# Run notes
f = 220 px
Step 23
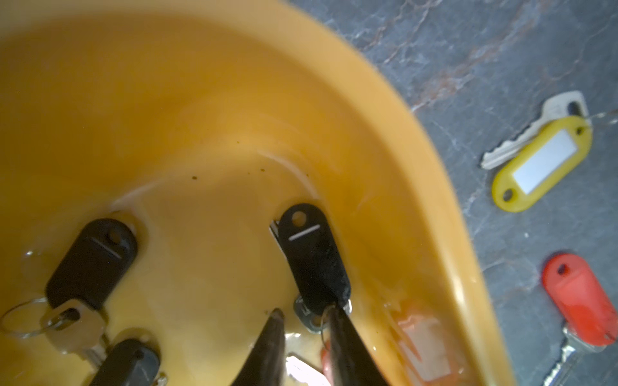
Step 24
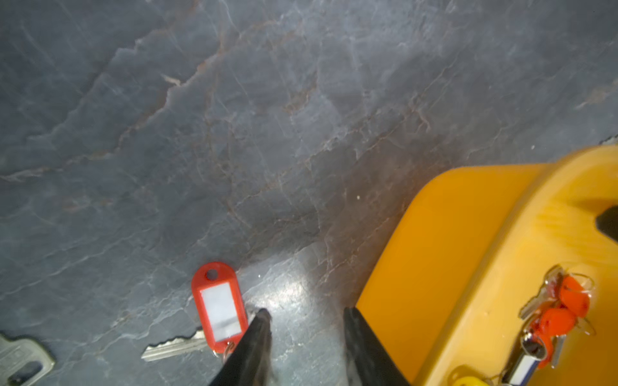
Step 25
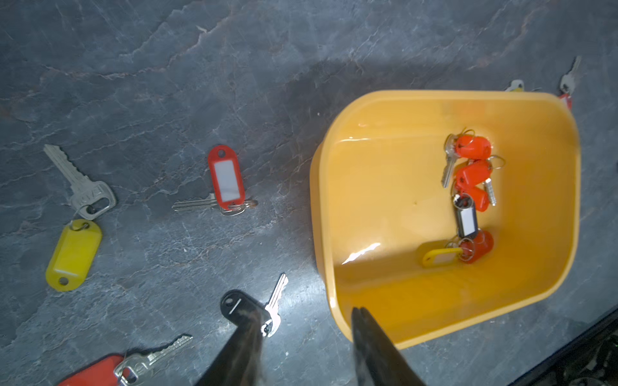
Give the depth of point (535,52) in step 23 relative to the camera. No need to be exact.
About 10cm.
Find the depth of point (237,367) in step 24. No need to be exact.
About 6cm.
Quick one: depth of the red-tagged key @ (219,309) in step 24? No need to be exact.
About 11cm.
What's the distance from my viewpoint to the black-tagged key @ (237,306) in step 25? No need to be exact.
About 18cm.
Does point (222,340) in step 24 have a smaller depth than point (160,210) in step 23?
Nope.
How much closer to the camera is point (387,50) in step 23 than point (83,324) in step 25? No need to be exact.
6cm.
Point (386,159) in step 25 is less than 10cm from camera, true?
Nope.
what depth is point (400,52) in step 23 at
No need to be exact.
About 9cm.
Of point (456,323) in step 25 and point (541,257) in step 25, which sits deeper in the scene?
Point (541,257) in step 25.
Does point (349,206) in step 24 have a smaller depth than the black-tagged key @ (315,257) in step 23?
Nope.
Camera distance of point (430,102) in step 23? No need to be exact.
About 10cm.
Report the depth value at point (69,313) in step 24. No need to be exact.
About 10cm.
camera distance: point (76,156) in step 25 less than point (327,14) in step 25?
Yep.
